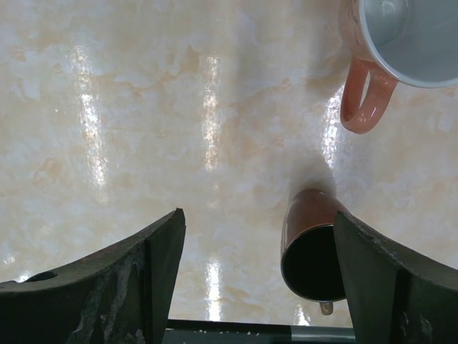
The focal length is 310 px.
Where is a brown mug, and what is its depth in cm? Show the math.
Pixel: (310, 270)
Opposite edges: (312, 300), (315, 189)
Span in the image = sqrt((315 - 312)**2 + (300 - 189)**2) = 111 px
Physical span ~ 9.3 cm
Depth = focal length * physical span / span in the image = 310 * 9.3 / 111 = 26.0 cm
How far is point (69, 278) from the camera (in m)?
0.069
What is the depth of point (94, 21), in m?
0.234
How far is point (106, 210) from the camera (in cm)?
29.5
